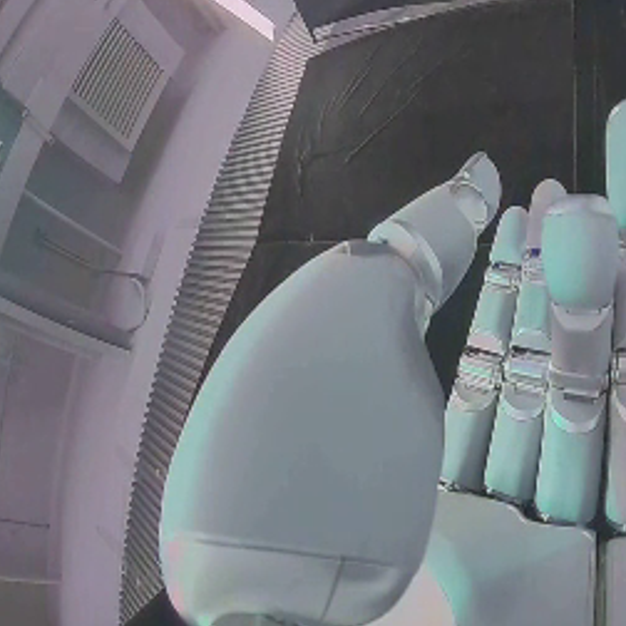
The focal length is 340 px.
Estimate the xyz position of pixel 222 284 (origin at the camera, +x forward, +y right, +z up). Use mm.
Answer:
(1319, -354, 85)

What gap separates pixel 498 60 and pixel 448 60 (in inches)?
6.94

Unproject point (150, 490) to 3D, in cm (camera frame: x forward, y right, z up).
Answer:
(131.9, -71.0, -57.9)

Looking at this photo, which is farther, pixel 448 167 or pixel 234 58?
pixel 234 58

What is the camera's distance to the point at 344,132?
113.0 centimetres

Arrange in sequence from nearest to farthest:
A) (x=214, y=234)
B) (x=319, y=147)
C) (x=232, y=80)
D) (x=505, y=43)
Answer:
(x=505, y=43) → (x=319, y=147) → (x=214, y=234) → (x=232, y=80)

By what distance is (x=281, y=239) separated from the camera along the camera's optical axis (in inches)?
45.89

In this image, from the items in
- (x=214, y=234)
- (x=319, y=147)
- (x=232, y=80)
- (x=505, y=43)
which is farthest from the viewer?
(x=232, y=80)

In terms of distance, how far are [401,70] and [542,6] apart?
0.535 m

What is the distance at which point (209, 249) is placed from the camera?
4.769 feet

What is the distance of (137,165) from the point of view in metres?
1.992

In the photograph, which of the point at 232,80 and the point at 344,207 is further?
the point at 232,80

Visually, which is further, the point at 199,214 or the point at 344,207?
the point at 199,214

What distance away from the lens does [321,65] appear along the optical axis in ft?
4.537

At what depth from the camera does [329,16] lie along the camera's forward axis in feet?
4.098

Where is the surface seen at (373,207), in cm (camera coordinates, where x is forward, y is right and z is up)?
(94.7, 17.0, 24.5)

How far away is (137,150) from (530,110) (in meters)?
2.154

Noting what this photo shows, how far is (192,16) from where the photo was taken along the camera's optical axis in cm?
208.8

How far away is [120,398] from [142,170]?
43.92 inches

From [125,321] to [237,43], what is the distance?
1522 millimetres

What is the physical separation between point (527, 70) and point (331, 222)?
0.703m

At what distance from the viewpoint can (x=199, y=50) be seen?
2.182 metres

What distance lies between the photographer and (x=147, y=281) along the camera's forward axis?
5.561 ft
